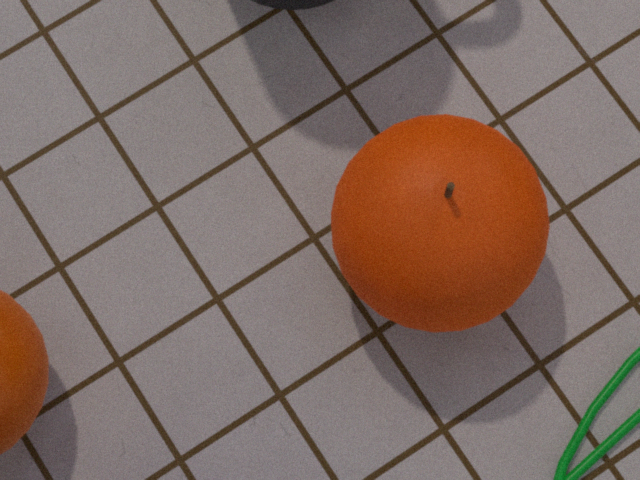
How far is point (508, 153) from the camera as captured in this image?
1.451ft

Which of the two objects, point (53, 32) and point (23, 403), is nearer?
point (23, 403)

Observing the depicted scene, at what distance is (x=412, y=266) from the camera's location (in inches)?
16.92

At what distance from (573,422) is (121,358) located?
16.7 centimetres

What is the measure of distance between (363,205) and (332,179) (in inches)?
2.66

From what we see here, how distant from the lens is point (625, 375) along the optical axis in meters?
0.481

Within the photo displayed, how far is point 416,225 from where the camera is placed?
1.403ft

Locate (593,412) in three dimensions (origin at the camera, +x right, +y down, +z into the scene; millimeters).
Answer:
(99, 62, 477)

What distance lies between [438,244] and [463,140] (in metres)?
0.038

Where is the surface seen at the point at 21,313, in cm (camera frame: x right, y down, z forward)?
(-10.2, 2.5, 45.0)

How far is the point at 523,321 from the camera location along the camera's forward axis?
489 mm

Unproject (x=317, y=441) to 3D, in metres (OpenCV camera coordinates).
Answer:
(-0.001, 0.073, 0.478)

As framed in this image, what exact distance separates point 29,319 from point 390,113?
159 millimetres

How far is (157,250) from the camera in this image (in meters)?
0.497

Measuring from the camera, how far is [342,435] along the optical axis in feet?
1.571

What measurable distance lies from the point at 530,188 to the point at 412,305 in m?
0.056

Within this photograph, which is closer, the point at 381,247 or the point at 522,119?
the point at 381,247

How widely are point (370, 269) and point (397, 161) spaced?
37 mm

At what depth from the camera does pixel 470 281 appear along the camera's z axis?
0.431 metres

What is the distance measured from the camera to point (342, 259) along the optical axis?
1.481ft
